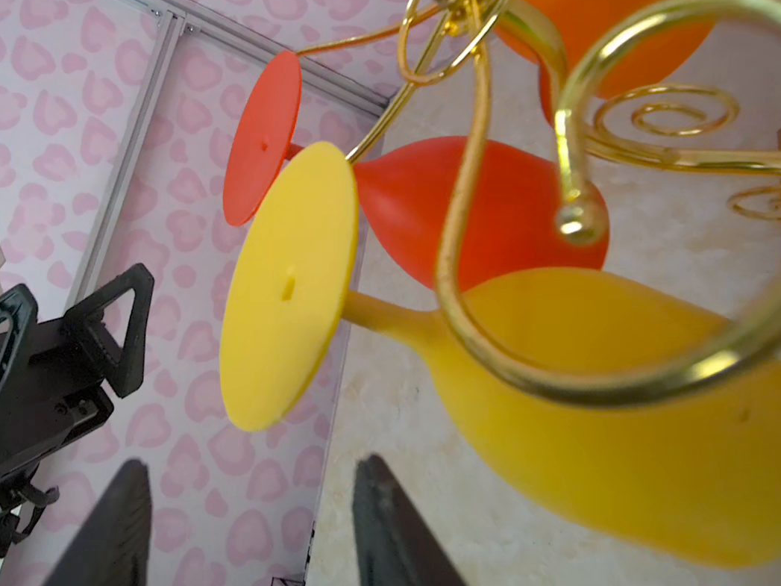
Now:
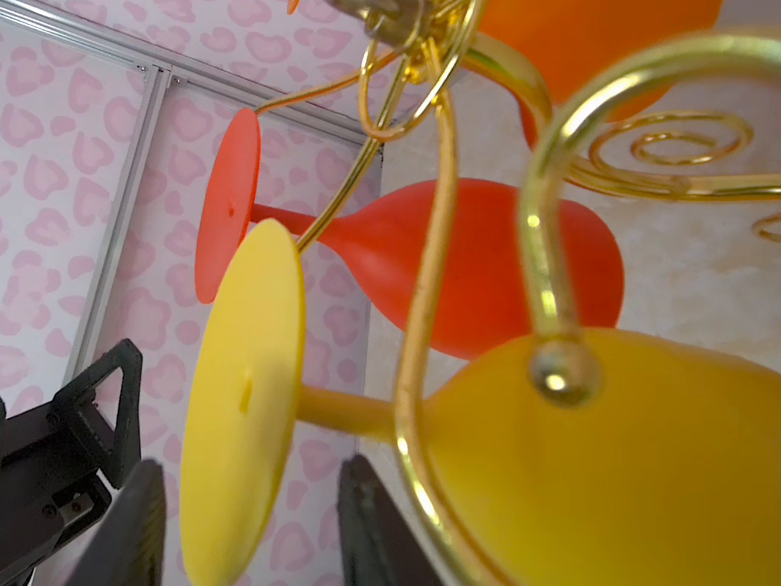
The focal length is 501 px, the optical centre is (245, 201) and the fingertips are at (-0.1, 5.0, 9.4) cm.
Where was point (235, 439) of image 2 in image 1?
[277, 321]
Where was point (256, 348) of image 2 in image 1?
[300, 251]
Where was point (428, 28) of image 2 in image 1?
out of view
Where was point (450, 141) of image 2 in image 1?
[485, 84]
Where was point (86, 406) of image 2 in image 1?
[95, 323]
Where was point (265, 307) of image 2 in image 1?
[312, 217]
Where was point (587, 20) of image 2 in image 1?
out of view
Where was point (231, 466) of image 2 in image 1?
[274, 345]
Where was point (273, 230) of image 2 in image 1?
[326, 149]
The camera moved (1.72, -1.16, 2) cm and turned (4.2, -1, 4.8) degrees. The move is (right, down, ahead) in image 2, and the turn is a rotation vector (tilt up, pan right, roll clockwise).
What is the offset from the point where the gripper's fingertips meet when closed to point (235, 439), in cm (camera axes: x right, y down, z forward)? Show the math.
Same point in image 1: (277, 321)
Lens distortion: small
Corrected for the turn = (277, 321) rotated by (-4.2, 1, -4.8) degrees = (298, 357)
Disparity in y = 357 - 439 = -82 px
Pixels from centre = 357 - 201 = 156 px
Depth = (focal length * move down - pixels from centre * move ahead) / disparity = (501 * (-1.16) - 156 * 2) / (-82) = (-581.16 - 312) / (-82) = -893.16 / (-82) = 10.9 cm
Right of the camera ~ -0.2 cm
Down from the camera ~ 4.8 cm
From the fingertips = (right, down, depth) - fingertips = (-0.2, 4.8, 10.9) - (-0.1, 5.0, 9.4) = (-0.1, -0.2, 1.5) cm
Is that point where the fingertips would close? maybe
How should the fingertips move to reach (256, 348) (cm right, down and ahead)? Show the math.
Same point in image 1: (300, 251)
Lens distortion: small, but non-square pixels can throw off triangulation
Depth by eye ~ 11.6 cm
Right of the camera ~ 0.3 cm
Down from the camera ~ 3.2 cm
From the fingertips = (right, down, depth) - fingertips = (0.3, 3.2, 11.6) - (-0.1, 5.0, 9.4) = (0.4, -1.8, 2.2) cm
Is that point where the fingertips would close? no
